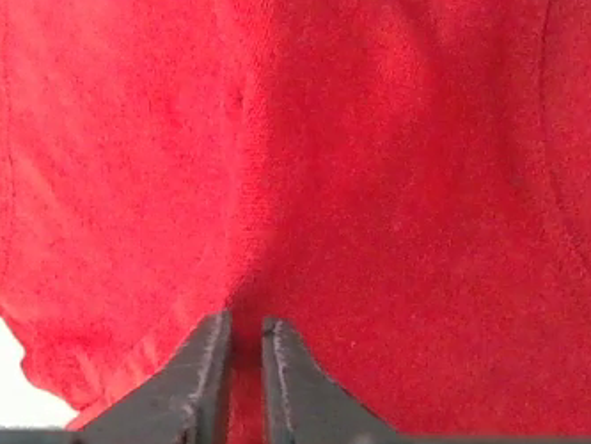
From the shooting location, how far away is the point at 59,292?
0.924 feet

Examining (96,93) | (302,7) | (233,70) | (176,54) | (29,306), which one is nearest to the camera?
(302,7)

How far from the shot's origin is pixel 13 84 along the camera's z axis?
0.266 meters

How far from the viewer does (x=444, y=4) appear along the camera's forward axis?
16.9 centimetres

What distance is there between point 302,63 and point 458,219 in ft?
0.181

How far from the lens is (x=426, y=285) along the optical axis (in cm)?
18.1

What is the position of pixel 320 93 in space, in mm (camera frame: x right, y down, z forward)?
(6, -31, 167)

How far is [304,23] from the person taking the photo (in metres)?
0.166

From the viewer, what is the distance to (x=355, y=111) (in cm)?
17.0

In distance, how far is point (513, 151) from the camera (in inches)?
6.75

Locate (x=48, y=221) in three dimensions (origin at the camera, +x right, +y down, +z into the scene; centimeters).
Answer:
(-9.9, 0.0, 27.3)

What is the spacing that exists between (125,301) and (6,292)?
0.242 ft

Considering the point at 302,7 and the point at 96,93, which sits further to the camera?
the point at 96,93

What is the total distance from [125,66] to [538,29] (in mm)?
134

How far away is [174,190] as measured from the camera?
236 millimetres

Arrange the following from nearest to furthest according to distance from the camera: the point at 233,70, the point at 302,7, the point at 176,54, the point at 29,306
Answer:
the point at 302,7
the point at 233,70
the point at 176,54
the point at 29,306

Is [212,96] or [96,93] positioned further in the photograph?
[96,93]

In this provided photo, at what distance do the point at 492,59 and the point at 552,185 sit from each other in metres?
0.033

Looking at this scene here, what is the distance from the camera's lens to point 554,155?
167 millimetres

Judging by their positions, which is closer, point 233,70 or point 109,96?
point 233,70

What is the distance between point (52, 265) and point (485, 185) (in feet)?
0.598

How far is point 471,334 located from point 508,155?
47 mm

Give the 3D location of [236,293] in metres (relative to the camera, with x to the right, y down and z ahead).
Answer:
(-0.015, 0.018, 0.173)
